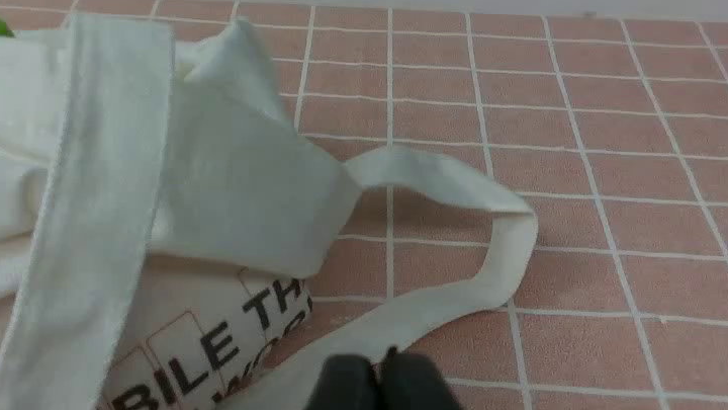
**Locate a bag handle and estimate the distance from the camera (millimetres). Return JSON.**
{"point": [454, 305], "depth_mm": 345}

